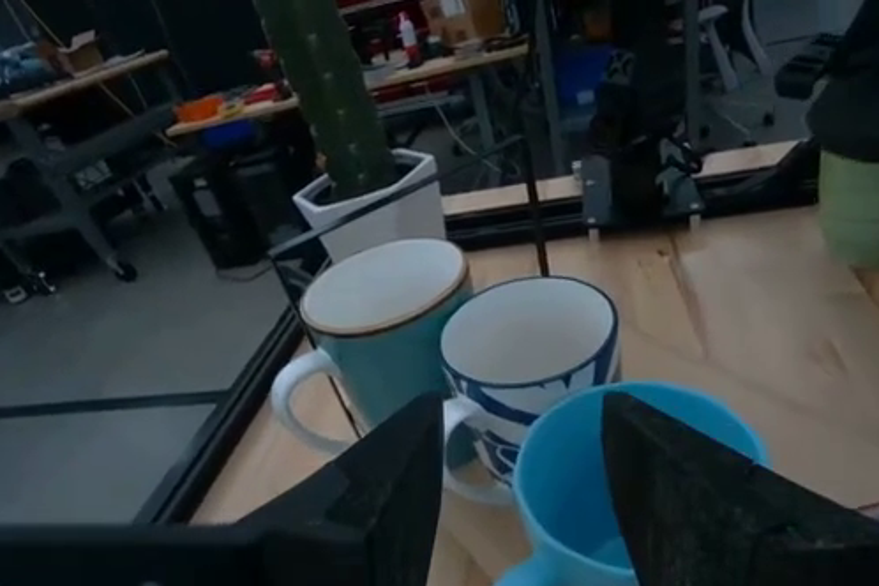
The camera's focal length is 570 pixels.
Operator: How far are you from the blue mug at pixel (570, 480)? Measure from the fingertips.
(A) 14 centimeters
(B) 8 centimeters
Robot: A
